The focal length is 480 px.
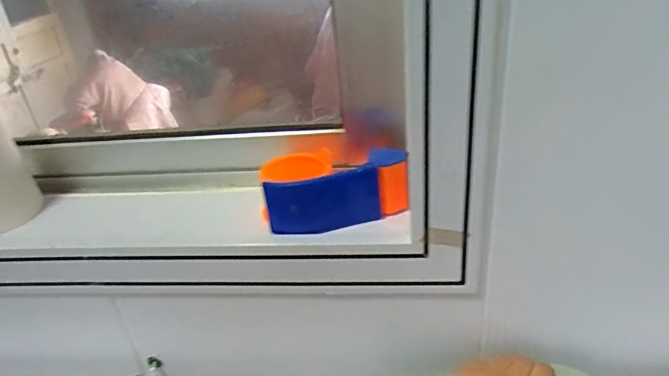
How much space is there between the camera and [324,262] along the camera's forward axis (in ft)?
1.563

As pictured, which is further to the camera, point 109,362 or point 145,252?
point 109,362

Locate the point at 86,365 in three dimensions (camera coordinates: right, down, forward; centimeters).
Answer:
(-31.7, 22.6, 61.8)

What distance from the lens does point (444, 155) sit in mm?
400

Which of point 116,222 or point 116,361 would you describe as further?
point 116,361

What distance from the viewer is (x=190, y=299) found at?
53.3 cm

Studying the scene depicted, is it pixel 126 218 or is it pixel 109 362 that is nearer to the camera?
pixel 126 218

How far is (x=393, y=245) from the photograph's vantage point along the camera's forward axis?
0.458 meters

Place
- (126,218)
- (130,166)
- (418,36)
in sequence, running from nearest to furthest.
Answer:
(418,36) → (126,218) → (130,166)

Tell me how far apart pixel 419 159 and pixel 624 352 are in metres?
0.322

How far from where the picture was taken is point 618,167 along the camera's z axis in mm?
467

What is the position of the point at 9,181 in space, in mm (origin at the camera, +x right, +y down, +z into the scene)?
(-377, -8, 561)

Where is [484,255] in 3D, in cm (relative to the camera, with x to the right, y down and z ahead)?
(14.2, 6.3, 45.7)

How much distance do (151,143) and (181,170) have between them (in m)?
0.048

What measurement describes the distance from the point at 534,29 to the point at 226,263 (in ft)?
1.145

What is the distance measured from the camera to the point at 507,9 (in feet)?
1.133

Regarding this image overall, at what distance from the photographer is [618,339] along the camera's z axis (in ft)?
1.672

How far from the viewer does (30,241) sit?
20.50 inches

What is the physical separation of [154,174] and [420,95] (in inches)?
14.54

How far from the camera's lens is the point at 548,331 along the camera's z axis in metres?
0.519

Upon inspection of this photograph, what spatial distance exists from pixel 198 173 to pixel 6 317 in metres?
0.282

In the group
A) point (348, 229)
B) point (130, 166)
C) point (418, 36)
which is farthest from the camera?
point (130, 166)

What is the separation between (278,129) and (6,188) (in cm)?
32.6
